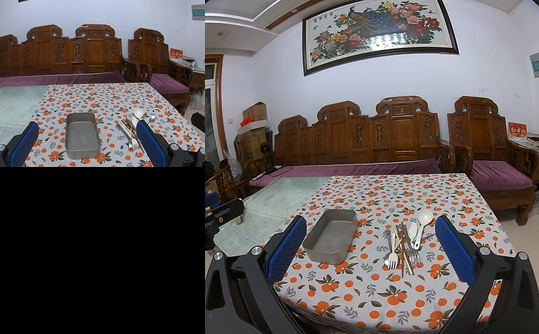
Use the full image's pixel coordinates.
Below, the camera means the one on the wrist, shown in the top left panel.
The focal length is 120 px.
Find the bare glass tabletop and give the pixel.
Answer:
(9, 107)

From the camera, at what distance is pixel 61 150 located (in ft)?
1.252

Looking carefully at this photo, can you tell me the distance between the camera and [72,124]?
51.6 cm

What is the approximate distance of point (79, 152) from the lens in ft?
1.112

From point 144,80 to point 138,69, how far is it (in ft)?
0.756

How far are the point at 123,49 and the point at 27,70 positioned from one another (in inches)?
54.85

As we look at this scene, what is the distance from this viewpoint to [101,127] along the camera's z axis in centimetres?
51.5

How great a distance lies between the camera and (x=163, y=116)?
59.5 centimetres

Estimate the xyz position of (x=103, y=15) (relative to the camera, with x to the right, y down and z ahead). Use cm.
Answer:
(3.7, -92.8, 146.2)

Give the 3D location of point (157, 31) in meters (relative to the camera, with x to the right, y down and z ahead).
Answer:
(0.861, -0.784, 1.593)

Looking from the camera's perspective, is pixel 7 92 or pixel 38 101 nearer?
pixel 38 101

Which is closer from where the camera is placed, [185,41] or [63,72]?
[63,72]

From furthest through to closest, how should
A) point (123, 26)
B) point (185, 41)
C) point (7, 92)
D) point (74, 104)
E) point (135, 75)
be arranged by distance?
point (185, 41), point (123, 26), point (135, 75), point (7, 92), point (74, 104)

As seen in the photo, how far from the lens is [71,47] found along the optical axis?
4.916 ft

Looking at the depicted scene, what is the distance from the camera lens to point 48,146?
38.4 centimetres

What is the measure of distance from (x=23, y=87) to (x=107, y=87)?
70.9cm

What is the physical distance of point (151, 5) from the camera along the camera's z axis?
4.834 ft

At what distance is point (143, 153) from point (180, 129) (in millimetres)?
267
